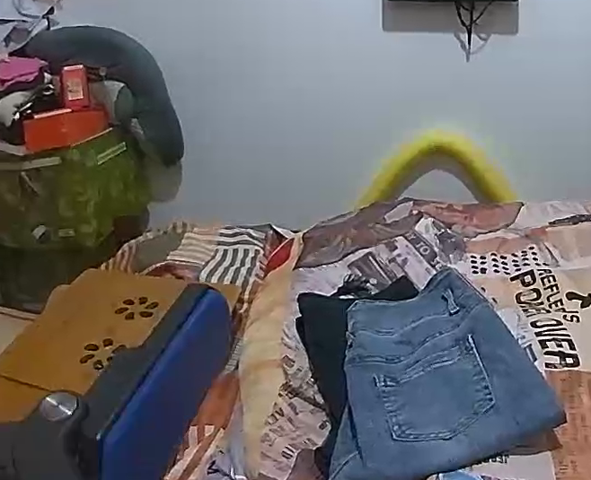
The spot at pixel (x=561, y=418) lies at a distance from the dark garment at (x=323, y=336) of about 0.35 m.
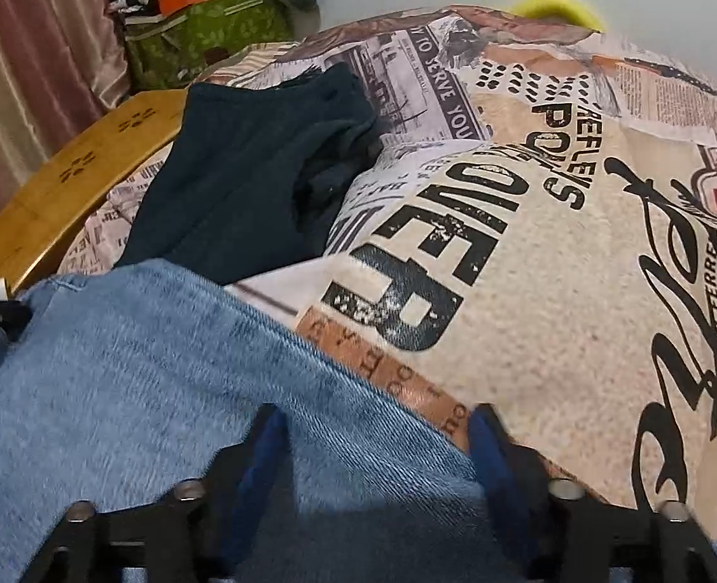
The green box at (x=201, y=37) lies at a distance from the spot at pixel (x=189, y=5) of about 0.13 m.
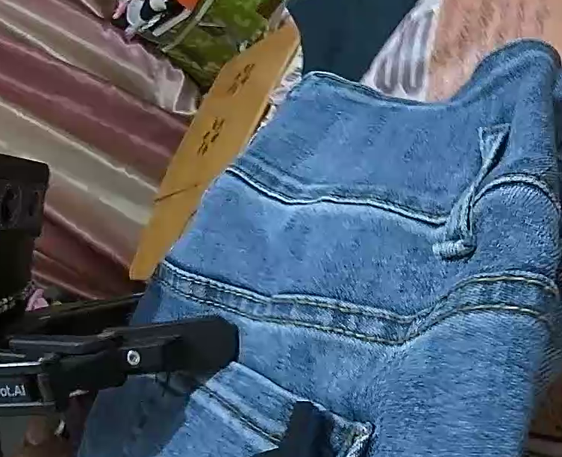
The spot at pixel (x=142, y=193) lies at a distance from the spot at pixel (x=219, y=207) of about 1.60 m.
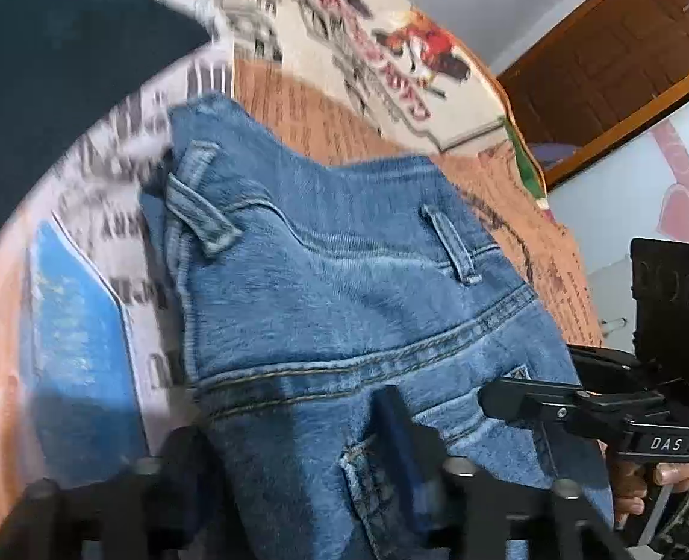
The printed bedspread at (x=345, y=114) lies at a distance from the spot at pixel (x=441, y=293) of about 0.19 m.
